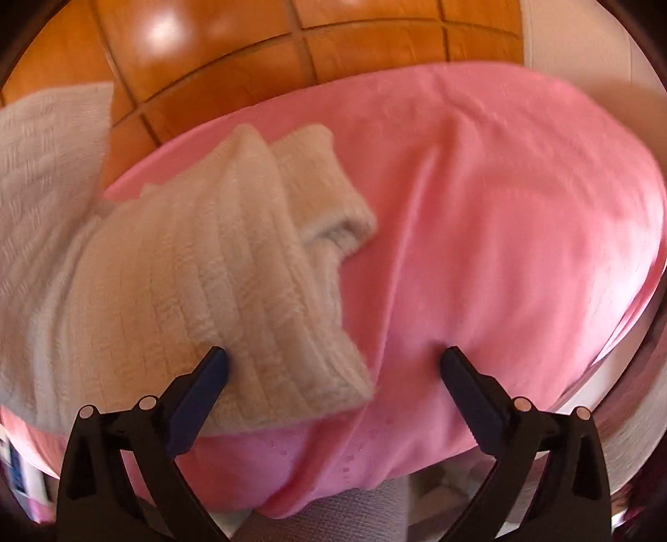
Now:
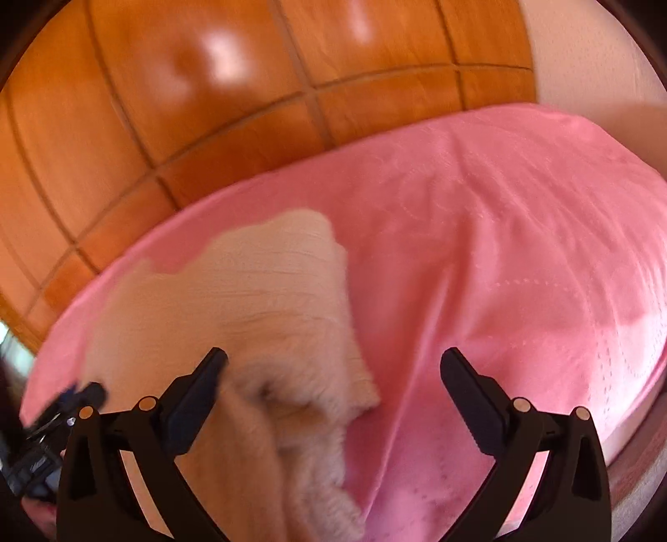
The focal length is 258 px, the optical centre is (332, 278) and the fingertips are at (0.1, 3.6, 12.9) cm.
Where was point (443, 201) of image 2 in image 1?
[426, 111]
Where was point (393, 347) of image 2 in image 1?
[386, 197]
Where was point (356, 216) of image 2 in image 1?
[343, 121]
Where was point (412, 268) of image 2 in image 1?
[398, 152]
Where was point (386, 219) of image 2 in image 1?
[372, 121]
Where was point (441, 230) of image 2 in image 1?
[425, 128]
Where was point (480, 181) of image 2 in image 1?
[462, 103]
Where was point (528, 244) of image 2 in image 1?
[508, 142]
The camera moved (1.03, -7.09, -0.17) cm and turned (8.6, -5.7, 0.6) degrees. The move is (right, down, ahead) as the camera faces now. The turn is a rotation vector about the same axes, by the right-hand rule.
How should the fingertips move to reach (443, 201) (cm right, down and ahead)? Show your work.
Match in image 1: (426, 111)
Lens distortion: too large to triangulate
Depth: about 24.3 cm
Right of the camera: about 11.6 cm
Down from the camera: about -8.1 cm
From the fingertips = (right, down, depth) - fingertips = (11.6, -8.1, 24.3) - (0.1, 3.6, 12.9) = (11.5, -11.7, 11.4) cm
Between the fingers? no
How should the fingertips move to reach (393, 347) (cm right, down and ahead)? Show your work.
Match in image 1: (386, 197)
Lens distortion: small
Corrected for the turn = (386, 197) rotated by (-8.6, 5.7, -0.6) degrees = (410, 236)
Shift in y = 236 - 347 = -111 px
Pixels from centre = 236 - 278 = -42 px
Depth = (focal length * move down - pixels from centre * move ahead) / shift = (258 * (-7.09) - (-42) * (-0.17)) / (-111) = (-1829.22 - 7.14) / (-111) = -1836.36 / (-111) = 16.5 cm
Right of the camera: about 4.1 cm
Down from the camera: about 4.6 cm
From the fingertips = (right, down, depth) - fingertips = (4.1, 4.6, 16.5) - (0.1, 3.6, 12.9) = (4.0, 1.0, 3.6) cm
Between the fingers? no
